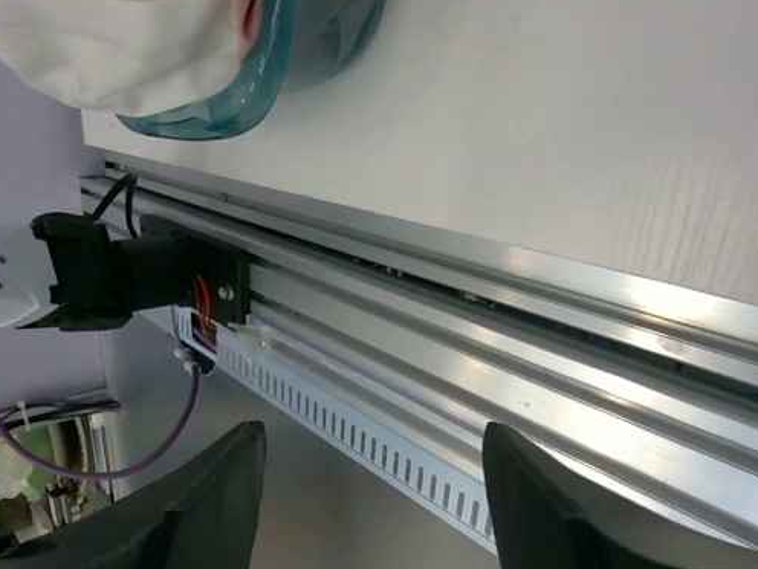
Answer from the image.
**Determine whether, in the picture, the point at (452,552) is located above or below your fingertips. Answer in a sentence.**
In the picture, the point at (452,552) is below the fingertips.

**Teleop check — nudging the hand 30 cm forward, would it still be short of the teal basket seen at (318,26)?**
nope

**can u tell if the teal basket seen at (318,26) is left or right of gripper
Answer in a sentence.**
Aligning the TCP with the teal basket seen at (318,26) requires a shift to the left.

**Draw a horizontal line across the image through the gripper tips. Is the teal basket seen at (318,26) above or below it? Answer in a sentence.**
In the image, the teal basket seen at (318,26) is above the gripper tips.

